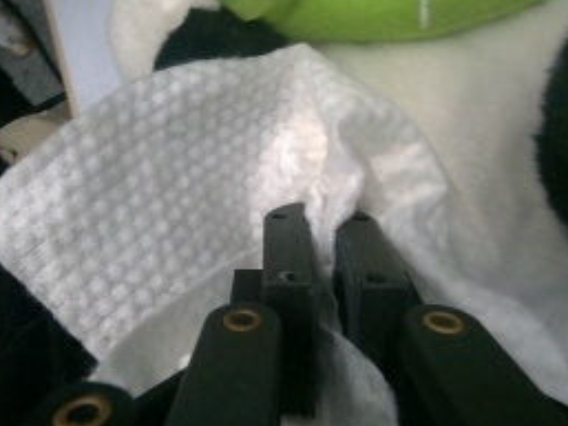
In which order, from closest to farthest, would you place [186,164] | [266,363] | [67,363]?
1. [266,363]
2. [186,164]
3. [67,363]

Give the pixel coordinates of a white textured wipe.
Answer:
(164, 217)

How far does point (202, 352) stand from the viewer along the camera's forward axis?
0.063 m

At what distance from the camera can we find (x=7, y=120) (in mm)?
548

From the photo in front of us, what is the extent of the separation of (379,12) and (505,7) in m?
0.025

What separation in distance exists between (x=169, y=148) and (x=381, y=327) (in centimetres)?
4.6

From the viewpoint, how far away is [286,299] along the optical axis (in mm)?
75

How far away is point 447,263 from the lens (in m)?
0.081

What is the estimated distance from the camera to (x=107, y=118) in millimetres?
78

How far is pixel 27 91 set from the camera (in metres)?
1.146

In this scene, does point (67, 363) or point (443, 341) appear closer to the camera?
point (443, 341)

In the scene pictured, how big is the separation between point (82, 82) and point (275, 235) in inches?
8.35

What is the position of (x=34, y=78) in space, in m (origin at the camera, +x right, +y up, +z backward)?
(-0.614, 0.332, -1.149)

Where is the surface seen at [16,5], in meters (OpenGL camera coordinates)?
(-0.698, 0.543, -1.213)

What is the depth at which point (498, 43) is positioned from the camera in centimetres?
9.8

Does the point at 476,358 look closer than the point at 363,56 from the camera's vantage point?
Yes

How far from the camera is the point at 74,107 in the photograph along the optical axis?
25.6 centimetres
